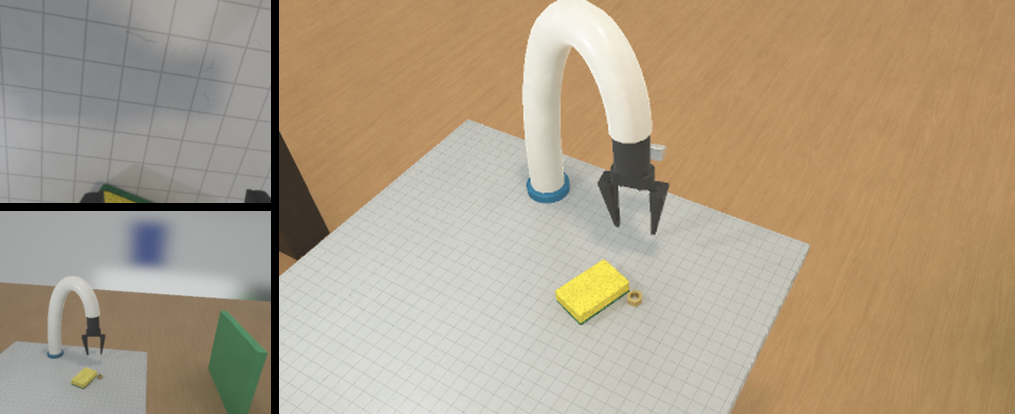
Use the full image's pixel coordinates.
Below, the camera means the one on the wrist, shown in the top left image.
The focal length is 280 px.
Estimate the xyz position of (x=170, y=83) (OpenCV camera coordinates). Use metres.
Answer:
(0.022, -0.011, 0.174)

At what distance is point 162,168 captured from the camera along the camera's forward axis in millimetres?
204

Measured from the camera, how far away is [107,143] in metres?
0.20

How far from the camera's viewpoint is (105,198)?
19.8 cm

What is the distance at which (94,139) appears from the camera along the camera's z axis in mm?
194

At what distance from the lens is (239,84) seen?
17.3 cm

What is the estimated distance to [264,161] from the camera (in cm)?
19.9

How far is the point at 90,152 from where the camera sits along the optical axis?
199mm

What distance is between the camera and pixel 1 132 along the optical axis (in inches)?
7.61

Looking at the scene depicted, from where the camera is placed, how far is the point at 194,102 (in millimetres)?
180
